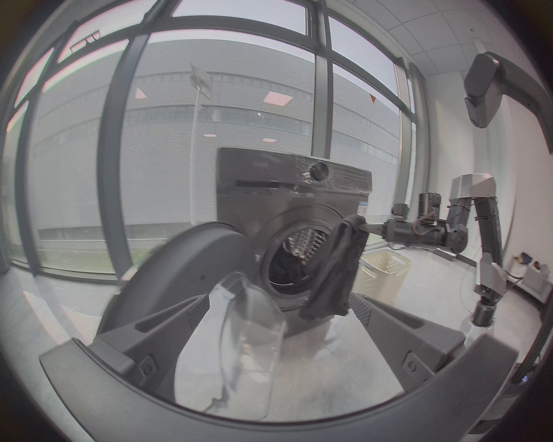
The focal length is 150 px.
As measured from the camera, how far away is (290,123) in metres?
1.026

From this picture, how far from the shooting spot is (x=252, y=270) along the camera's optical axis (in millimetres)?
357

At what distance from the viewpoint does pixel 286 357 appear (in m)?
0.541

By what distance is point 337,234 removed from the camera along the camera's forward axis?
1.252 feet

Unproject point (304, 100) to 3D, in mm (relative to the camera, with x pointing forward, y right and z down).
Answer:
(1005, 237, -981)

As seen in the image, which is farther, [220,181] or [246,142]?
[246,142]

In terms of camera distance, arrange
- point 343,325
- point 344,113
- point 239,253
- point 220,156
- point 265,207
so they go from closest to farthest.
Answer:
point 239,253 < point 220,156 < point 265,207 < point 343,325 < point 344,113

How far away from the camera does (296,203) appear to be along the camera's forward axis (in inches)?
17.47

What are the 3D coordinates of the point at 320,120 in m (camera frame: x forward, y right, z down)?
(0.997, 0.352, -0.779)

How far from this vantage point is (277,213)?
43.3 cm

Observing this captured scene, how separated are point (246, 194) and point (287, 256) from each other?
1.470 feet

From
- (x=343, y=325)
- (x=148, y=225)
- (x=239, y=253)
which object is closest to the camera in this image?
(x=239, y=253)

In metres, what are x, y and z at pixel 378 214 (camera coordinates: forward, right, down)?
(1.686, 1.321, -0.073)

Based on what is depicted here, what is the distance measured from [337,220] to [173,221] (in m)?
1.031

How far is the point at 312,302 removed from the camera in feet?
1.254

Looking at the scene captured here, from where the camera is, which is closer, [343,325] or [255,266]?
[255,266]

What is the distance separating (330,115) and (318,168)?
862 mm

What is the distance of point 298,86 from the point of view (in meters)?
0.948

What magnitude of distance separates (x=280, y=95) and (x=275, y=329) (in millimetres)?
1372

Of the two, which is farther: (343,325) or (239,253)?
(343,325)

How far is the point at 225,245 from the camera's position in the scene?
211mm

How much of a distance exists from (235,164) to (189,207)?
0.785m

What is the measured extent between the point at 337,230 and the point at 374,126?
66.82 inches
